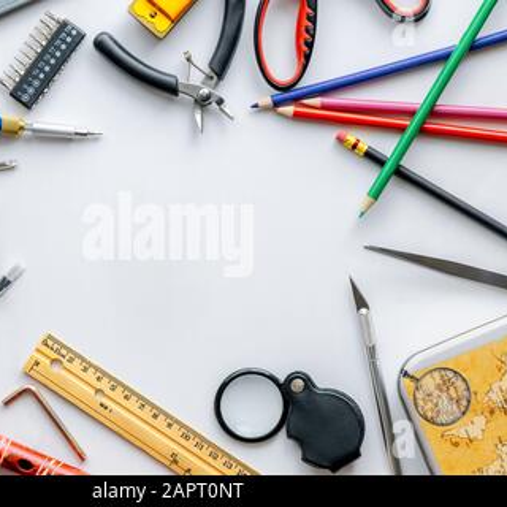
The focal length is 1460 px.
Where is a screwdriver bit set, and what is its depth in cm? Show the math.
Position in the image: (41, 59)
Opposite edges: (15, 99), (68, 21)
Apparent size = √((68 - 15)² + (99 - 21)²) = 94 px
Real size ≈ 5.8 cm
Depth = focal length × real size / apparent size = 1460 × 5.8 / 94 = 90.1 cm
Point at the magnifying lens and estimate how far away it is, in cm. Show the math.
Position in the image: (292, 412)
Opposite edges: (217, 390), (362, 439)
Apparent size = √((362 - 217)² + (439 - 390)²) = 153 px
Real size ≈ 9.3 cm
Depth = focal length × real size / apparent size = 1460 × 9.3 / 153 = 88.7 cm
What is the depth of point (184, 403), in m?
0.902
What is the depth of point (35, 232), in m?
0.899
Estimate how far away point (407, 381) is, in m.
0.890
